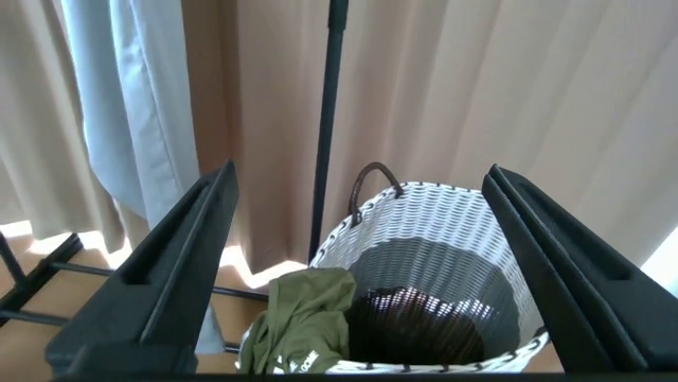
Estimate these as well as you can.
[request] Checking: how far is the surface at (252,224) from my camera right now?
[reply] 90.9cm
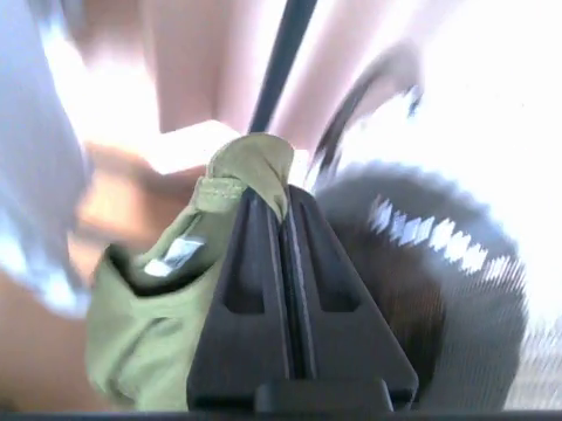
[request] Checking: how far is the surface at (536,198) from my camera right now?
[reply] 54.0cm
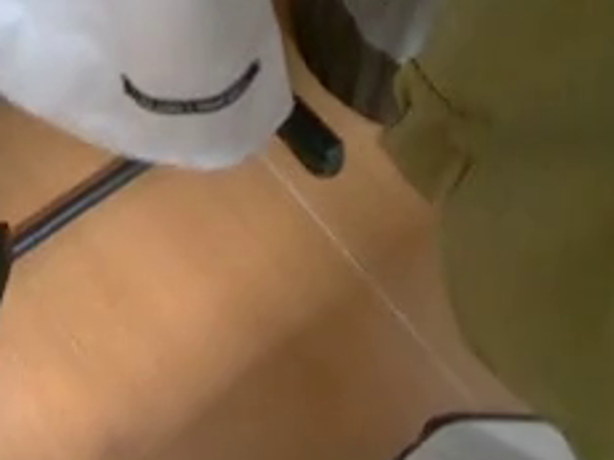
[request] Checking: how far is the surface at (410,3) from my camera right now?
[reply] 73.1cm
